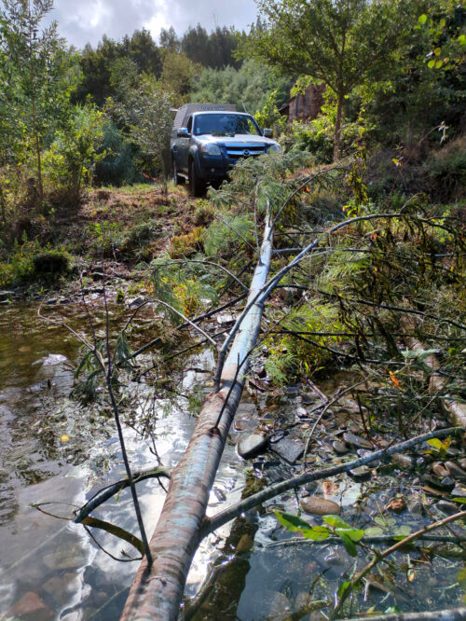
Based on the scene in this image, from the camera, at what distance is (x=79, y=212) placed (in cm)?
915

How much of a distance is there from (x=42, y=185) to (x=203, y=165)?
11.3ft

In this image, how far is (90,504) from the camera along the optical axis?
1.88m

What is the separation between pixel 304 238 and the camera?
4695 mm

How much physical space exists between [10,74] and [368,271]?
8.22 meters

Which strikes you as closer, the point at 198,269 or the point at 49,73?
the point at 198,269

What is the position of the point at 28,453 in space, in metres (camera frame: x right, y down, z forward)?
(-1.26, 0.88, 2.73)

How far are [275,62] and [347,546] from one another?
10527mm

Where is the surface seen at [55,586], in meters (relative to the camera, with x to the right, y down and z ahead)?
(-0.73, 1.13, 1.81)

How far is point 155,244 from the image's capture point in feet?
24.7

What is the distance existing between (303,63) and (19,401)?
355 inches

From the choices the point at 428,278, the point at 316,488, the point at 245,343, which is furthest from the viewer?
the point at 428,278

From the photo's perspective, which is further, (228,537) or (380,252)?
(380,252)

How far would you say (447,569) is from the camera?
1793mm

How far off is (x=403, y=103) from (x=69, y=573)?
11277 millimetres

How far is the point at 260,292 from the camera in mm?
3082

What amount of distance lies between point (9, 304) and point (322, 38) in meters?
7.79

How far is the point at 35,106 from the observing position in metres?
8.60

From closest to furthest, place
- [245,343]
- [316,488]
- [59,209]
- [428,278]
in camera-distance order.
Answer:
[316,488], [245,343], [428,278], [59,209]

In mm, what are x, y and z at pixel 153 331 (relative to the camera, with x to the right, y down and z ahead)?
(-873, 230, 4852)

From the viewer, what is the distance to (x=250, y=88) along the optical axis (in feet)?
90.0

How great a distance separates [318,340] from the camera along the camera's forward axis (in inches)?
143

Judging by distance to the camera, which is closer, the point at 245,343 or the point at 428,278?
the point at 245,343
